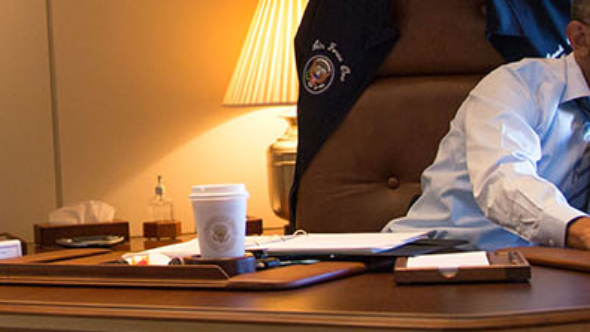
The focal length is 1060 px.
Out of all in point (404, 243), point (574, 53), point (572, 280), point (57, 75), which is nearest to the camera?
point (572, 280)

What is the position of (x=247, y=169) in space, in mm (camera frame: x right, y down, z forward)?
(-163, 12, 3734)

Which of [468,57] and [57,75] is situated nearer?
[468,57]

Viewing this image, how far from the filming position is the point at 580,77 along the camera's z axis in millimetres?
2310

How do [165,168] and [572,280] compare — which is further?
[165,168]

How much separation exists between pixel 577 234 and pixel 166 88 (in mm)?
2258

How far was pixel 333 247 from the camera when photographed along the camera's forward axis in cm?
149

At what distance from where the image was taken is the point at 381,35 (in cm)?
258

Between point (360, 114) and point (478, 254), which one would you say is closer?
point (478, 254)

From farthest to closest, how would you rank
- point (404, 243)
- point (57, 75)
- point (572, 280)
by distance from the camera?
point (57, 75) > point (404, 243) > point (572, 280)

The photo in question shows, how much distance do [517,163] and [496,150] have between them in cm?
6

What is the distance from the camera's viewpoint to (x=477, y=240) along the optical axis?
223cm

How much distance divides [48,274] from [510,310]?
703 mm

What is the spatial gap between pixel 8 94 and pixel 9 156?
0.20 meters

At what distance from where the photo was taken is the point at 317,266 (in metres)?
1.38

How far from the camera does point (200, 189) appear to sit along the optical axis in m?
1.38

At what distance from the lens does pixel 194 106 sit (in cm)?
371

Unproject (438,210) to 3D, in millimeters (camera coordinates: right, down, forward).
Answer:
(323, 100, 2381)

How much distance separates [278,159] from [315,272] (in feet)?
5.98

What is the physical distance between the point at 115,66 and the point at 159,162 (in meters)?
0.36

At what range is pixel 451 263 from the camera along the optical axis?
1.25 m

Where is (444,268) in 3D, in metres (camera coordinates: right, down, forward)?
(0.17, 0.12, 1.19)

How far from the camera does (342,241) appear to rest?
1578mm
